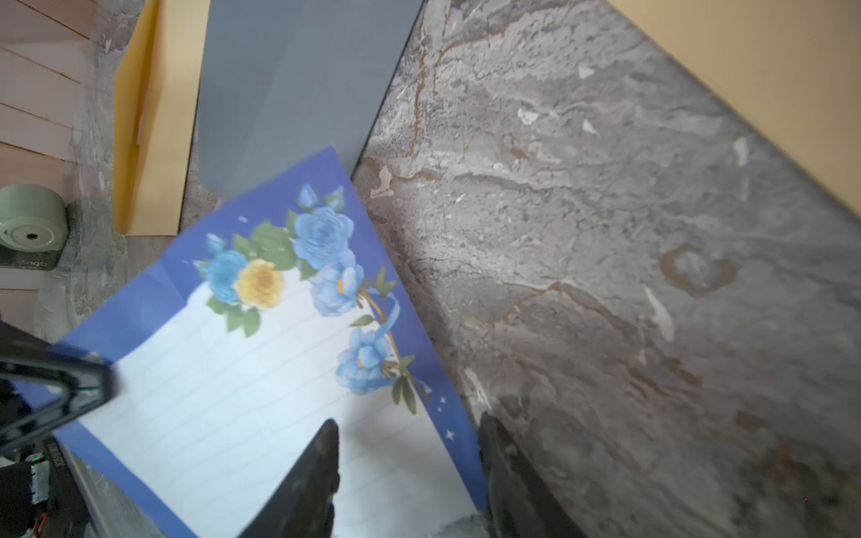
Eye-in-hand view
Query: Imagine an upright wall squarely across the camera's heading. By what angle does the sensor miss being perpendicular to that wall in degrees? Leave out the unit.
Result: 28
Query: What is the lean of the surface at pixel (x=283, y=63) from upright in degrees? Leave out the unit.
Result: 90
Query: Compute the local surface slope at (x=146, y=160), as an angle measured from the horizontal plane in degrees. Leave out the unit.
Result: 3
